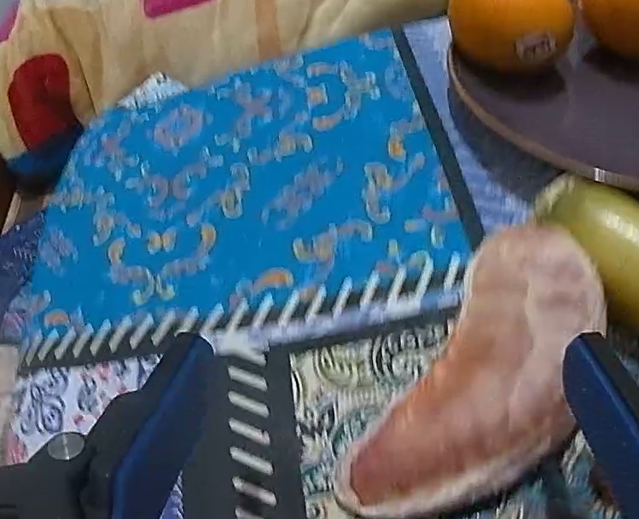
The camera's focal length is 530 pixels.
What's the distance to the surface at (x=501, y=274) from the camera position? In cm, please. Use a full sentence.
=> The photo places the surface at (x=501, y=274) at a depth of 14.8 cm.
What is the distance between the camera and the surface at (x=160, y=28)? In cm, please. Use a full sentence.
=> By my estimate, the surface at (x=160, y=28) is 47.3 cm from the camera.
How far is the surface at (x=297, y=368) from me, looking through this camera? In cm, please. Use a full sentence.
=> By my estimate, the surface at (x=297, y=368) is 17.8 cm from the camera.
Is the distance from the camera to the surface at (x=168, y=72) greater than the distance to the surface at (x=194, y=244)?
=> yes
Say which is more distant from the camera: the surface at (x=250, y=180) or the surface at (x=65, y=24). Use a full sentence.
=> Given the surface at (x=250, y=180) and the surface at (x=65, y=24), the farther one from the lens is the surface at (x=65, y=24).
